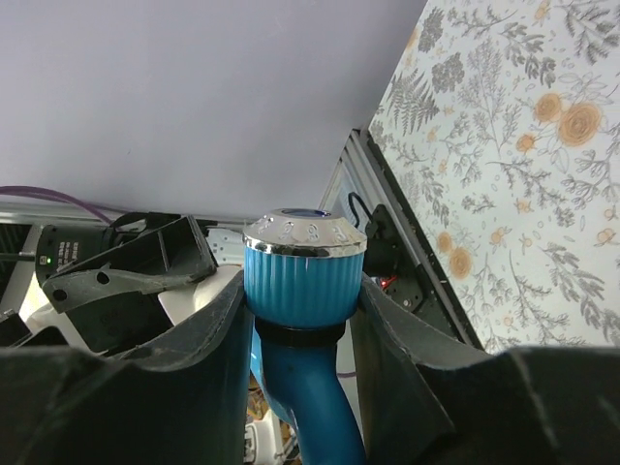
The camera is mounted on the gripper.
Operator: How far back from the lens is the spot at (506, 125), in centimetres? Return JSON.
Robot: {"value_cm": 42.7}
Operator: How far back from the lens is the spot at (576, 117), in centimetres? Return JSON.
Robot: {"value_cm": 35.2}
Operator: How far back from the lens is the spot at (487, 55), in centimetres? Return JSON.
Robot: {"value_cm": 45.7}
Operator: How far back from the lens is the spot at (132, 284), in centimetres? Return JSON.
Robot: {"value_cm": 21.5}
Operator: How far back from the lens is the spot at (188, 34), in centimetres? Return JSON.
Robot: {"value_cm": 60.1}
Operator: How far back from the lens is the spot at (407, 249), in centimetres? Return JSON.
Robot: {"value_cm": 58.4}
